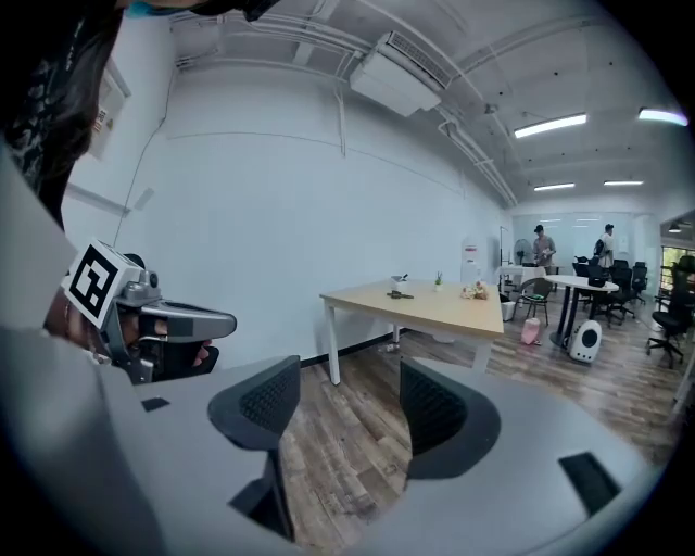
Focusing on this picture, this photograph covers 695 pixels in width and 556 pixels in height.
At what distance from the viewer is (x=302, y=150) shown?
1265mm

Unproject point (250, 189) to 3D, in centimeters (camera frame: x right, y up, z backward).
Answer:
(-75.9, 69.2, -110.6)

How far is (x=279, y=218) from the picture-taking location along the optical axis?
4.064 ft

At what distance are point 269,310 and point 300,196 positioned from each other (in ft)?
3.259

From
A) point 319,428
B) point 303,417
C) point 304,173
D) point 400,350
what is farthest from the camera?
point 400,350

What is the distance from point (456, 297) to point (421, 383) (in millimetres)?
990

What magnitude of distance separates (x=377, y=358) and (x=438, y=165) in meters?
3.104

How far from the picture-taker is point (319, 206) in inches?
54.75

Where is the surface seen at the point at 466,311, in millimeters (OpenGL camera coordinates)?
(537, -155, -630)

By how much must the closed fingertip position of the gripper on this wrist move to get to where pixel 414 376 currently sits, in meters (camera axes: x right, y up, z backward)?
(0.049, -0.008, 0.020)

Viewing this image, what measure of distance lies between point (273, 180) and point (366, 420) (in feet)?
6.225

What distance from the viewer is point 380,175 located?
5.578ft

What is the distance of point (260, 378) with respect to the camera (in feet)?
0.245

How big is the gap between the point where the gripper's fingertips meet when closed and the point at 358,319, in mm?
1636

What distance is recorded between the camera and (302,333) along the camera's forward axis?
140.3cm

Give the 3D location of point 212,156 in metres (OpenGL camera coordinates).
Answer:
(-1.074, 0.962, -0.918)

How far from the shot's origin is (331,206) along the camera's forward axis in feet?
4.737

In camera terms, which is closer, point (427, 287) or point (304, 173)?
point (427, 287)

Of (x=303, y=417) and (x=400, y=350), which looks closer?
(x=303, y=417)

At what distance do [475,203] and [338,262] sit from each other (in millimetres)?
3725

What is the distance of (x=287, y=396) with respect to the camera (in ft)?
0.298

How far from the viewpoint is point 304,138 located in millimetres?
1258

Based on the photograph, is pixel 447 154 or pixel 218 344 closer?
pixel 218 344

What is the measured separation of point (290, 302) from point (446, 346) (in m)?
1.752

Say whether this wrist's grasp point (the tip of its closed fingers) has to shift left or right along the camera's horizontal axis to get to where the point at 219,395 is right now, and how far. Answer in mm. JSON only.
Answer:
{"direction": "left", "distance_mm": 49}

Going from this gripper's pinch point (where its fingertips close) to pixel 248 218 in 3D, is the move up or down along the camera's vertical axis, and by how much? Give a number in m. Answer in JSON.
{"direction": "up", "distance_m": 0.501}

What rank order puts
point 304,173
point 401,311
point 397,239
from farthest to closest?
point 397,239 → point 304,173 → point 401,311
